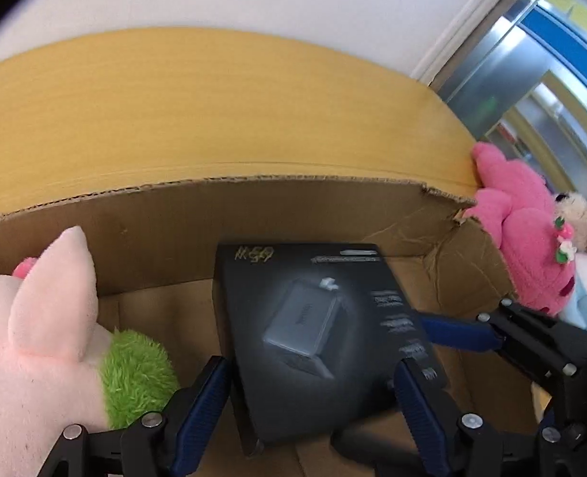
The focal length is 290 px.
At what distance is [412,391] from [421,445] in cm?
2.1

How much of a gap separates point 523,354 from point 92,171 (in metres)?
0.321

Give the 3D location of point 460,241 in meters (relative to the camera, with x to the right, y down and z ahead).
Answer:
(0.144, -0.002, 0.227)

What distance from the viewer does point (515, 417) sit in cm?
15.6

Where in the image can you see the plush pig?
[23,348]

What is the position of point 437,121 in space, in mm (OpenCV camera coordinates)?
(302, -264, 549)

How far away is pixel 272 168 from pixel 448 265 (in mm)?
183

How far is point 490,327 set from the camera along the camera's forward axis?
0.127m

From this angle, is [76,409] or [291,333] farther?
[291,333]

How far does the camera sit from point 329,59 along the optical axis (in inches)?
20.16

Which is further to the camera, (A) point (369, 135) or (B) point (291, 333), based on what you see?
(A) point (369, 135)

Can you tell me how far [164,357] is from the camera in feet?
0.340

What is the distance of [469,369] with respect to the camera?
208mm

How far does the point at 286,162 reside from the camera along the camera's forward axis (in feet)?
0.925

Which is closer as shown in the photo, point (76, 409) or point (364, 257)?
point (76, 409)

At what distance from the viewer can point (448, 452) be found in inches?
2.16

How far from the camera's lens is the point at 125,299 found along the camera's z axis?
15.9 cm

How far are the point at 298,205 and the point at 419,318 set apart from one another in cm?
9.2
